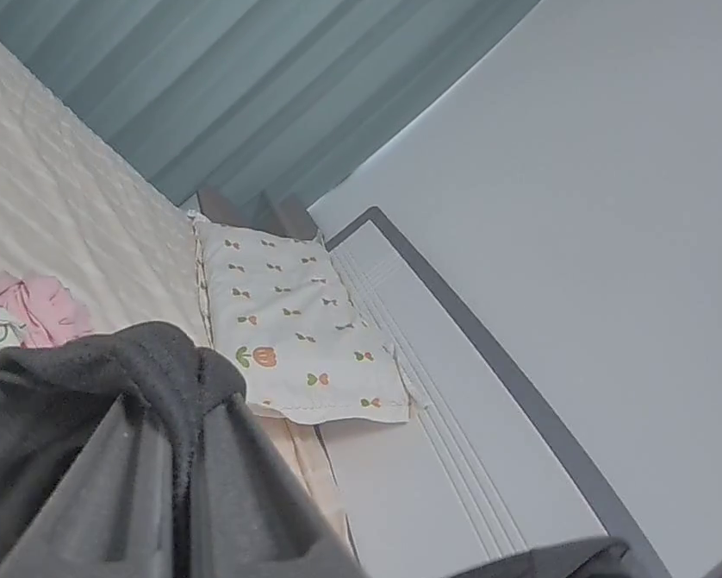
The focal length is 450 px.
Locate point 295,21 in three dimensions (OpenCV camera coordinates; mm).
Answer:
(-168, -883, 1333)

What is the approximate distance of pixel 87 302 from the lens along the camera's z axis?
600mm

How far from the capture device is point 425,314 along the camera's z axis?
1.141 metres

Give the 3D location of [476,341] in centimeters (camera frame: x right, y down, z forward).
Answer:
(24.8, 11.5, 103.6)

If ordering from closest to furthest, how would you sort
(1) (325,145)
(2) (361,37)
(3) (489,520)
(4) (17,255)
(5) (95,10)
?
(4) (17,255), (3) (489,520), (5) (95,10), (2) (361,37), (1) (325,145)

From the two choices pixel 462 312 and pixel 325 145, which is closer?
pixel 462 312

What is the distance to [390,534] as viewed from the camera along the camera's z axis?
0.860 m

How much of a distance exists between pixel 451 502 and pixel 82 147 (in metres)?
1.082

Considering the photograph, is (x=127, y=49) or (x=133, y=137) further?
(x=133, y=137)

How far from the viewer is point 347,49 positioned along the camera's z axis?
1.466m

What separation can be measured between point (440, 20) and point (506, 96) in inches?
15.49

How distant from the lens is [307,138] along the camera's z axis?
1.613 meters

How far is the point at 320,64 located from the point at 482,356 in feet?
3.547

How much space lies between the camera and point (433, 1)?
1.483 m

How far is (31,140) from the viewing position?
67.7 cm

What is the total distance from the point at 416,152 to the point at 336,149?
0.310m

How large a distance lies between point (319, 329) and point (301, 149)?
87.8cm

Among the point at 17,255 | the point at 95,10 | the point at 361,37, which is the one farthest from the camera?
the point at 361,37

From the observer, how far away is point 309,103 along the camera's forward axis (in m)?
1.531

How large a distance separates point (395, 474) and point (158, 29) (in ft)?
4.573

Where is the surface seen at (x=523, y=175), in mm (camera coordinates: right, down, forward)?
(455, -283, 1249)

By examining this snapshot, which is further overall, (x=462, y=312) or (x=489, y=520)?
(x=462, y=312)

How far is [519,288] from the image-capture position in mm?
1068
